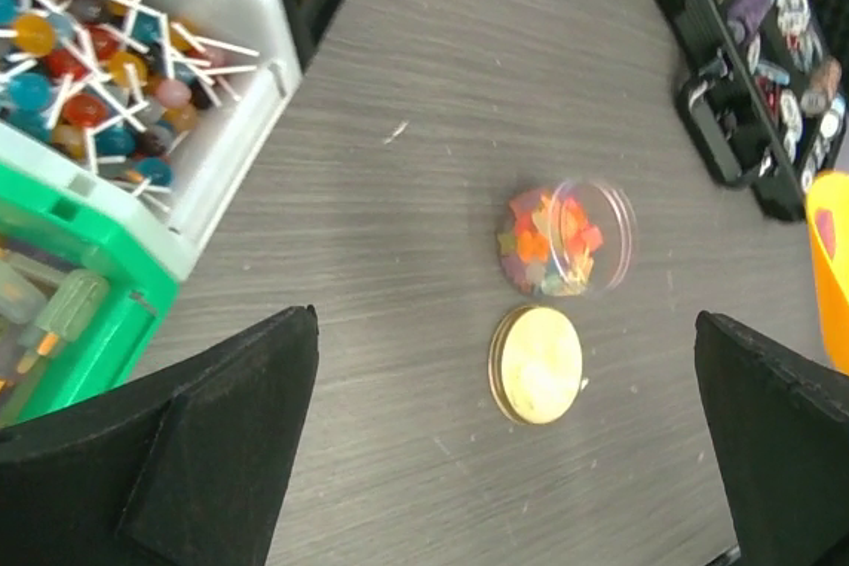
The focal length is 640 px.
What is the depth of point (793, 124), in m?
0.71
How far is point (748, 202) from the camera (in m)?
0.73
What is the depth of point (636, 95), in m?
0.59
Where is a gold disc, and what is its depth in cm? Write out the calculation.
Pixel: (535, 348)
Edges: (535, 306), (535, 424)
Size in pixels = 424 − 306 = 118 px
Physical size ≈ 8.1 cm
Depth = focal length × physical size ÷ size in pixels = 640 × 8.1 ÷ 118 = 43.9 cm
